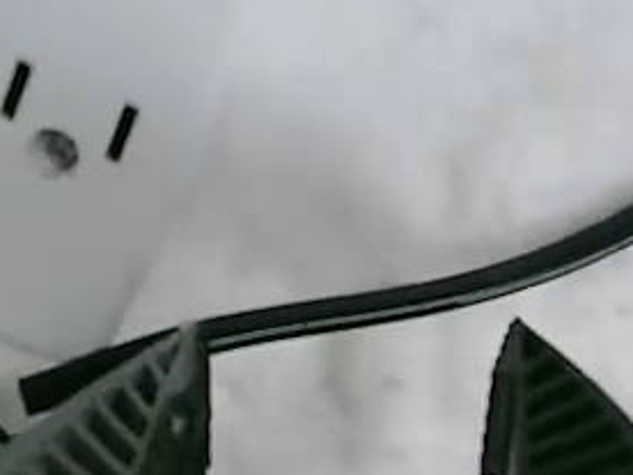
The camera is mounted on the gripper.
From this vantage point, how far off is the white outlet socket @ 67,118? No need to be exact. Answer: I'd say 11 cm.
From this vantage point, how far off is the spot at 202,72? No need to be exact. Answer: I'd say 11 cm.
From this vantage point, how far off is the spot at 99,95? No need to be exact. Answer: I'd say 11 cm.
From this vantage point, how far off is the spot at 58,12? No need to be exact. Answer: I'd say 11 cm.
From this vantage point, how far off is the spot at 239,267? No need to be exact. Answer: I'd say 13 cm.
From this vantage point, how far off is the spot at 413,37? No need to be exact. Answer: I'd say 12 cm.
